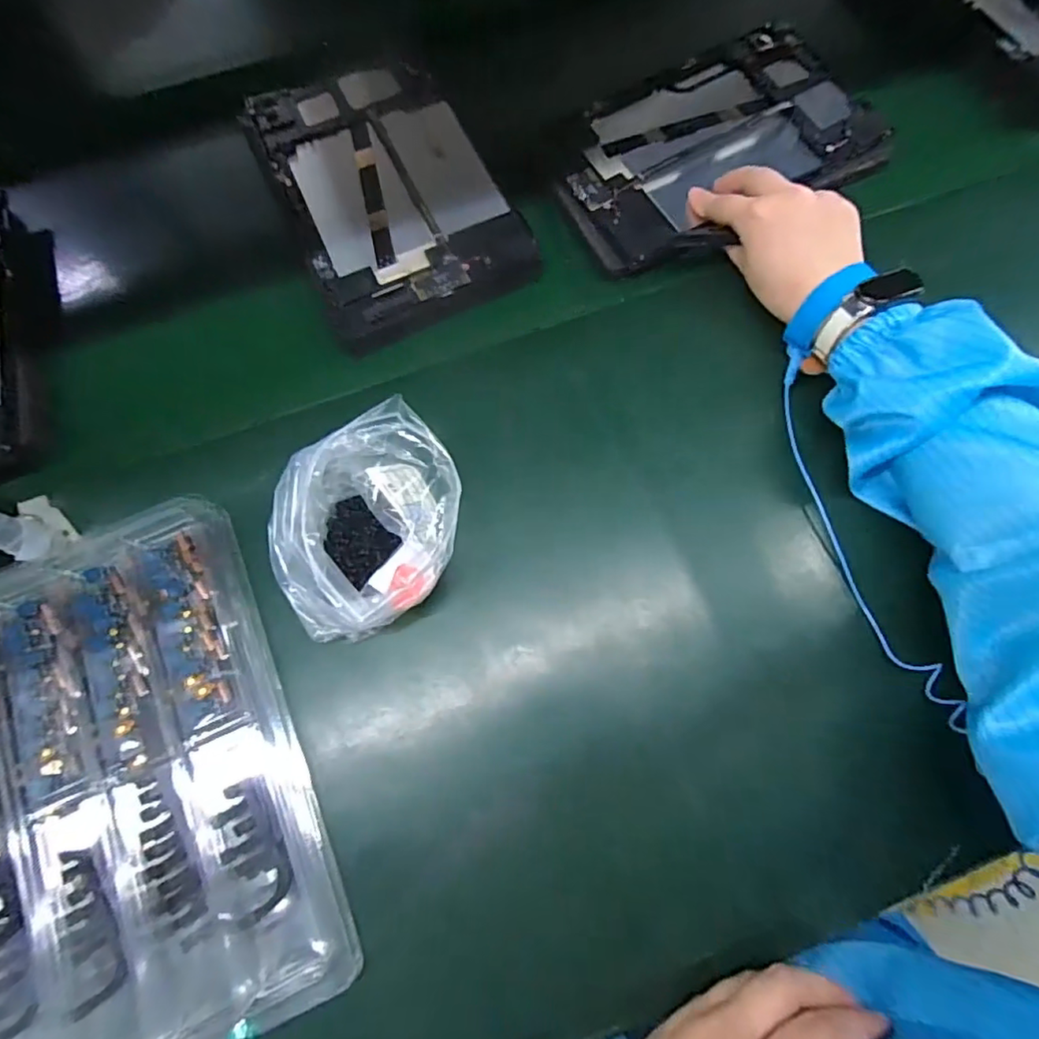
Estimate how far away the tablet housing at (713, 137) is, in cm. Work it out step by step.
Edge pixels: (582, 236), (867, 103)
Real span ≈ 23.9 cm
Span in pixels = √((867 − 582)² + (236 − 103)²) = 315 px
Focal length ≈ 570 px
Distance = focal length × real span / span in pixels = 570 × 23.9 / 315 = 43.2 cm
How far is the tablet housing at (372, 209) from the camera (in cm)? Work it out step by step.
Edge pixels: (335, 76), (444, 318)
Real span ≈ 19.9 cm
Span in pixels = √((444 − 335)² + (318 − 76)²) = 265 px
Distance = focal length × real span / span in pixels = 570 × 19.9 / 265 = 42.8 cm
